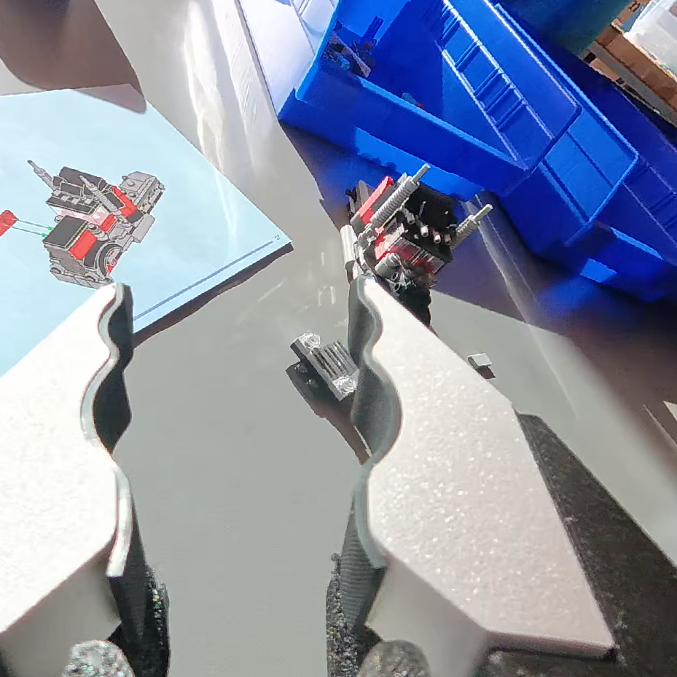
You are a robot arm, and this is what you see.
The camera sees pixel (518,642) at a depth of 6.5 cm.
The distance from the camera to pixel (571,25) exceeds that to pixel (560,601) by 63.5 cm.
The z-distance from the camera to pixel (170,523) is 17.1 cm.
